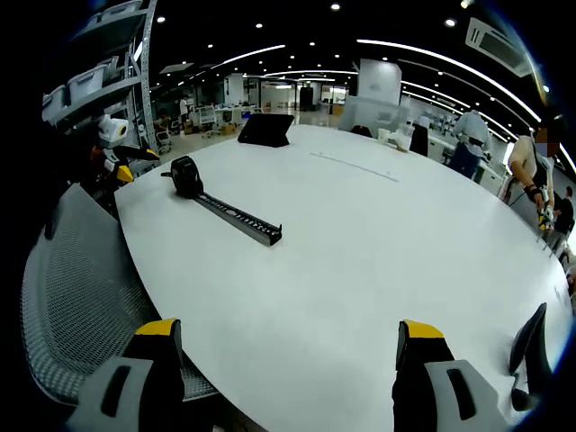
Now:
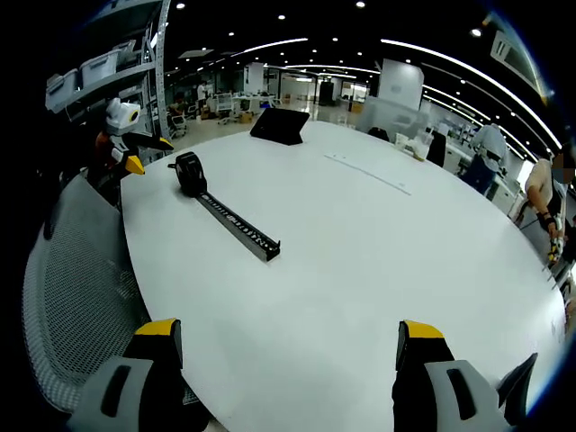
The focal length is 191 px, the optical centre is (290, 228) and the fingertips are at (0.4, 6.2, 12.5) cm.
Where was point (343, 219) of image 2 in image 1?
[337, 205]
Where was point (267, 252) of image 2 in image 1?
[270, 237]
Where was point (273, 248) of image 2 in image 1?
[275, 232]
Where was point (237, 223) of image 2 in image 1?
[237, 216]
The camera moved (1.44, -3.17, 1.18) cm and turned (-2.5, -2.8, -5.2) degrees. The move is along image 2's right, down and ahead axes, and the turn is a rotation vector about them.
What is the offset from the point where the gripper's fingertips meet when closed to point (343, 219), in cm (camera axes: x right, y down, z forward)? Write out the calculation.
In image 1: (337, 205)
Lens distortion: small
With the camera's turn undone = (337, 205) rotated by (2.5, 2.8, 5.2) degrees = (350, 201)
Shift in y = 201 − 219 = -18 px
Pixels from centre = 201 − 228 = -27 px
Depth = (focal length × move down − pixels from centre × move ahead) / shift = (191 × (-3.17) − (-27) × 1.18) / (-18) = (-605.47 − (-31.86)) / (-18) = -573.61 / (-18) = 31.9 cm
Right of the camera ≈ 9.0 cm
Down from the camera ≈ -1.6 cm
From the fingertips = (right, down, depth) − fingertips = (9.0, -1.6, 31.9) − (0.4, 6.2, 12.5) = (8.6, -7.8, 19.4) cm
Between the fingers? no
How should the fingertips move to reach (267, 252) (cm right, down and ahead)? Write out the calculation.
In image 1: (270, 237)
Lens distortion: small
With the camera's turn undone = (270, 237) rotated by (2.5, 2.8, 5.2) degrees = (279, 227)
Shift in y = 227 − 252 = -25 px
Pixels from centre = 227 − 228 = -1 px
Depth = (focal length × move down − pixels from centre × move ahead) / shift = (191 × (-3.17) − (-1) × 1.18) / (-25) = (-605.47 − (-1.18)) / (-25) = -604.29 / (-25) = 24.2 cm
Right of the camera = (x − centre x) × depth / focal length = (267 − 290) × 24.2 / 191 = -2.9 cm
Down from the camera = (y − centre y) × depth / focal length = (252 − 228) × 24.2 / 191 = 3.0 cm
From the fingertips = (right, down, depth) − fingertips = (-2.9, 3.0, 24.2) − (0.4, 6.2, 12.5) = (-3.3, -3.2, 11.7) cm
Between the fingers? no
